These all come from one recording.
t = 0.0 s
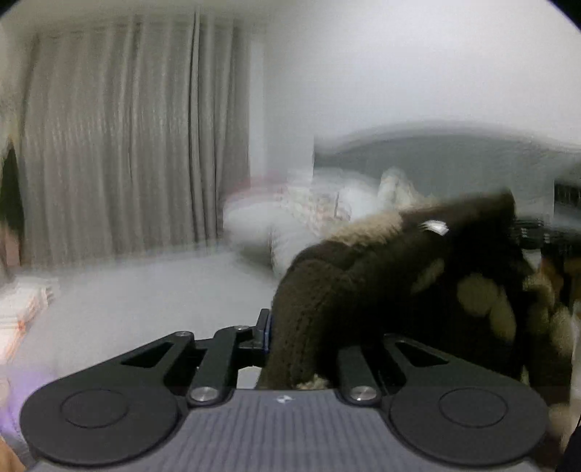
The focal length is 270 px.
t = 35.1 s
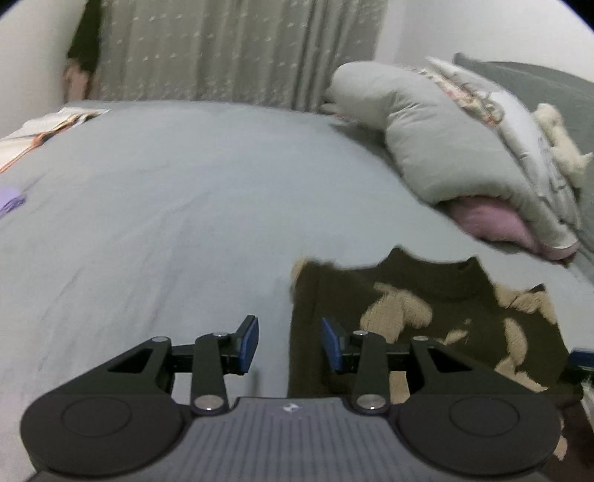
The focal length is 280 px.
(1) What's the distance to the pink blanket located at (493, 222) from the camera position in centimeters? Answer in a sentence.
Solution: The estimated depth of the pink blanket located at (493, 222) from the camera is 44.0 centimeters.
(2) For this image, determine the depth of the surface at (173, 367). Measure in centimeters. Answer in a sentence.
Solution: From where the picture was taken, the surface at (173, 367) is about 8.8 centimeters away.
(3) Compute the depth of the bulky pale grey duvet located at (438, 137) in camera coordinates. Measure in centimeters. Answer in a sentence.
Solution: Relative to the camera, the bulky pale grey duvet located at (438, 137) sits at a depth of 50.1 centimeters.
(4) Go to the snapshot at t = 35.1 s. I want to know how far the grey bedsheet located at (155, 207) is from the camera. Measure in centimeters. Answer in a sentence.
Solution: The grey bedsheet located at (155, 207) has a depth from the camera of 33.6 centimeters.
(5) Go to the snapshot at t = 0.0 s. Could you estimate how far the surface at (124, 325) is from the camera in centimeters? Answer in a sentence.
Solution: Seen from the camera, the surface at (124, 325) lies at a depth of 65.1 centimeters.
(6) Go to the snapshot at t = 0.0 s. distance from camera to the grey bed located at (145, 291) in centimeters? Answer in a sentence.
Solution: The camera depth at the grey bed located at (145, 291) is 85.2 centimeters.
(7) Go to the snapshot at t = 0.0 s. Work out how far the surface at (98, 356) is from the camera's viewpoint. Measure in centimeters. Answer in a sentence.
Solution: The surface at (98, 356) appears at a camera distance of 51.6 centimeters.
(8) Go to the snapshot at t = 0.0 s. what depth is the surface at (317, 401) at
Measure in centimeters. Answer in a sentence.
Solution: The estimated depth of the surface at (317, 401) from the camera is 5.8 centimeters.
